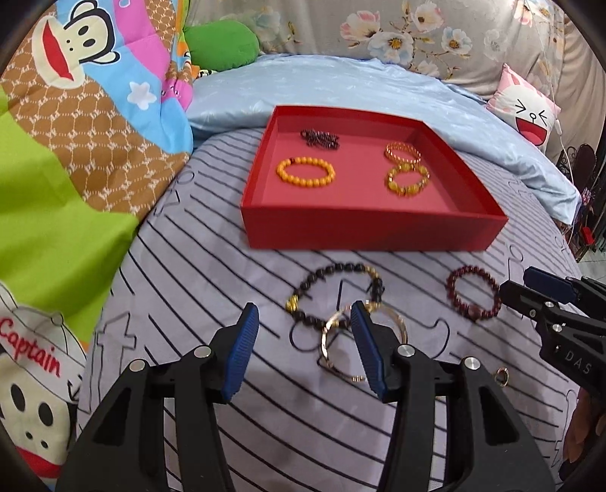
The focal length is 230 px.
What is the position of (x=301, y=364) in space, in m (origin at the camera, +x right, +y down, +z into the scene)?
(-0.001, 0.077, 0.137)

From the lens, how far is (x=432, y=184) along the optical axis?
0.27 m

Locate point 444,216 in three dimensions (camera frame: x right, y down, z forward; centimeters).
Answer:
(11.1, -2.3, 15.8)

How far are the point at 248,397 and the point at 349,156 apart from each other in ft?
0.97

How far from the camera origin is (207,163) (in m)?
0.28

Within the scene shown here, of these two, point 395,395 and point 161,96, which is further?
point 161,96

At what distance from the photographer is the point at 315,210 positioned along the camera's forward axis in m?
0.16

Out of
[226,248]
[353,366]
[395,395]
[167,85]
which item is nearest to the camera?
[395,395]

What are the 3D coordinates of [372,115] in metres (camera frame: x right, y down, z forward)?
(0.108, -0.203, 0.312)

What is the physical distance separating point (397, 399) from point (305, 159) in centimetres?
27.1

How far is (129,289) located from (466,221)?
29.5cm

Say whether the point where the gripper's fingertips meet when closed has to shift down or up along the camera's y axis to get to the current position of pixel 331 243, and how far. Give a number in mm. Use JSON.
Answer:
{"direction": "up", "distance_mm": 37}

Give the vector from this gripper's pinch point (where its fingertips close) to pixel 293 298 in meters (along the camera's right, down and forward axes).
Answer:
(-0.007, 0.002, 0.032)

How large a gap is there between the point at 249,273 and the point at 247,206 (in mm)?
55

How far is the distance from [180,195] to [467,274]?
1.037 feet

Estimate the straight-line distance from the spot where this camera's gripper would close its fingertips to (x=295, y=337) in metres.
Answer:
0.03

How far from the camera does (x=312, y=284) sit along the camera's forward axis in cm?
17.5

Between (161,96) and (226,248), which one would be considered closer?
(226,248)

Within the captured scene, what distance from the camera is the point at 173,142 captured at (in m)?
0.30

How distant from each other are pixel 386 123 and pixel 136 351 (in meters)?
0.42

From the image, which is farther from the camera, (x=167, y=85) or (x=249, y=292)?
(x=167, y=85)

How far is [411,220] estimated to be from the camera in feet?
0.53

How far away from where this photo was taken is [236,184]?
25.1 cm

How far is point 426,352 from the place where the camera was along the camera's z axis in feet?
0.46

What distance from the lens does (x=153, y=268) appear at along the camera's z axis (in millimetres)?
175

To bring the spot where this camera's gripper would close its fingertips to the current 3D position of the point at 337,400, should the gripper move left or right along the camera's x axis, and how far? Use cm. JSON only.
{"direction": "right", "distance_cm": 2.2}

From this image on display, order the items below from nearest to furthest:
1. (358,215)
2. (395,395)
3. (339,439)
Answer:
(395,395) < (339,439) < (358,215)
